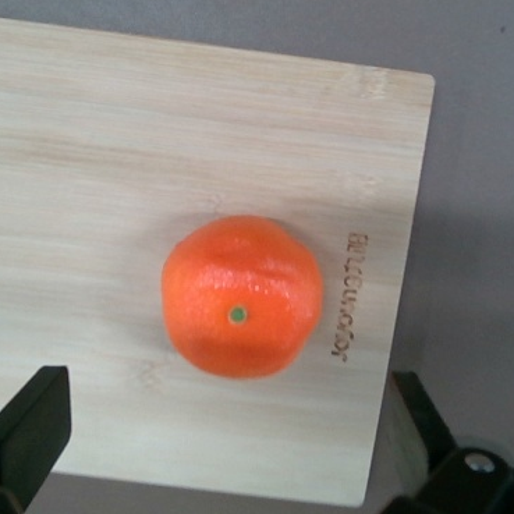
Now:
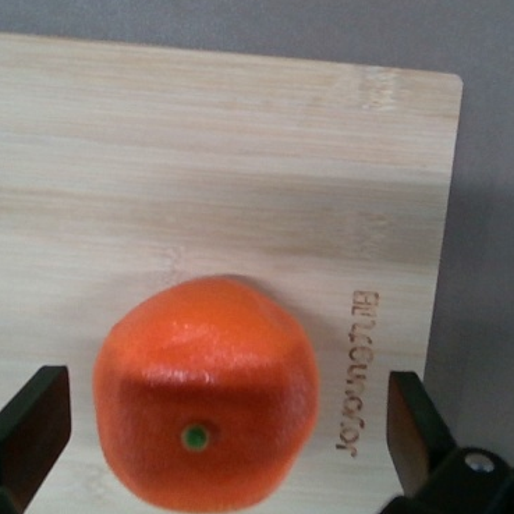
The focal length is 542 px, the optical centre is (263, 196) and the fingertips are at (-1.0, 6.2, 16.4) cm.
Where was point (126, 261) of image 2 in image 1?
[180, 203]
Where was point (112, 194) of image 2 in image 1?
[173, 153]
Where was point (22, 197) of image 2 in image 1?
[106, 152]
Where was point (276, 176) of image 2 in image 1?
[295, 144]
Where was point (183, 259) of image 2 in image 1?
[223, 204]
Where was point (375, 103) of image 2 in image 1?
[370, 93]
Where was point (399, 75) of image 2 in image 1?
[388, 74]
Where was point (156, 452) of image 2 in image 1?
[208, 324]
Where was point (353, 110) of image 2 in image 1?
[353, 98]
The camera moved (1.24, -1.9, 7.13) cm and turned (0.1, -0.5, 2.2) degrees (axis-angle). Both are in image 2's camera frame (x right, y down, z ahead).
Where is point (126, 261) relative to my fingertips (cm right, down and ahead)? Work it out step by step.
Match in image 1: (180, 203)
Lens distortion: small
Without the rotation = (180, 203) rotated by (-0.1, 0.5, -2.2) degrees = (185, 207)
Disparity in x = 185 - 126 = 59 px
Pixels from centre = 185 - 263 = -78 px
Depth = (focal length · move right - pixels from centre · move ahead) / disparity = (542 · 1.24 - (-78) · 7.13) / 59 = (672.08 - (-556.14)) / 59 = 1228.22 / 59 = 20.8 cm
Right of the camera = (x - centre x) · depth / focal length = (126 - 263) · 20.8 / 542 = -5.3 cm
Down from the camera = (y - centre y) · depth / focal length = (261 - 196) · 20.8 / 542 = 2.5 cm
Offset = (right, down, depth) - fingertips = (-5.3, 2.5, 20.8) - (-1.0, 6.2, 16.4) = (-4.3, -3.7, 4.4) cm
Would closing now pinch that exact spot? no
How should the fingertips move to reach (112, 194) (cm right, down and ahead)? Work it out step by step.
Match in image 1: (173, 153)
Lens distortion: small
Without the rotation = (173, 153) rotated by (-0.1, 0.5, -2.2) degrees = (176, 157)
Disparity in x = 176 - 112 = 64 px
Pixels from centre = 176 - 263 = -87 px
Depth = (focal length · move right - pixels from centre · move ahead) / disparity = (542 · 1.24 - (-87) · 7.13) / 64 = (672.08 - (-620.31)) / 64 = 1292.39 / 64 = 20.2 cm
Right of the camera = (x - centre x) · depth / focal length = (112 - 263) · 20.2 / 542 = -5.6 cm
Down from the camera = (y - centre y) · depth / focal length = (194 - 196) · 20.2 / 542 = -0.1 cm
Offset = (right, down, depth) - fingertips = (-5.6, -0.1, 20.2) - (-1.0, 6.2, 16.4) = (-4.6, -6.3, 3.8) cm
Would closing now pinch that exact spot? no
